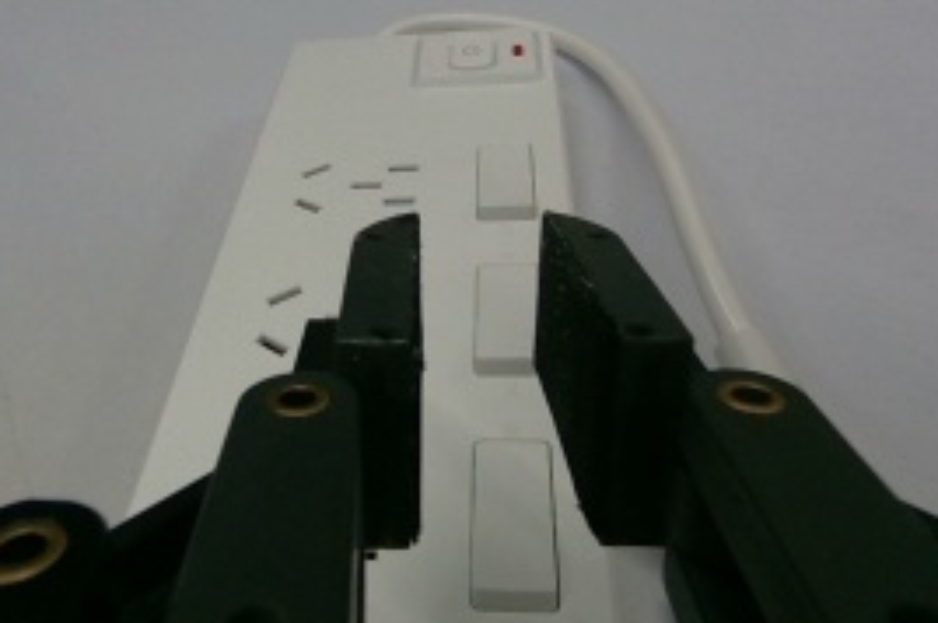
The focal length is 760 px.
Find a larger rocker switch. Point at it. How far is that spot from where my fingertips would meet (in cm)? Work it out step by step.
Where the fingertips would meet: pixel (475, 271), depth ≈ 11.2 cm
Larger rocker switch: pixel (512, 554), depth ≈ 12.3 cm
Forward = object depth − fingertip depth = 12.3 − 11.2 = 1.1 cm
Right of the fingertips ≈ 0.7 cm
Down from the fingertips ≈ 4.7 cm
Straight-line distance = √(forward² + right² + down²) = √(1.1² + 0.7² + 4.7²) = 4.9 cm
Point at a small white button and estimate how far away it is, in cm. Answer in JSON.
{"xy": [505, 278], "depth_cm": 16.7}
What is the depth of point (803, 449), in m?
0.063
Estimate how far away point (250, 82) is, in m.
0.285
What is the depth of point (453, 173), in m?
0.196
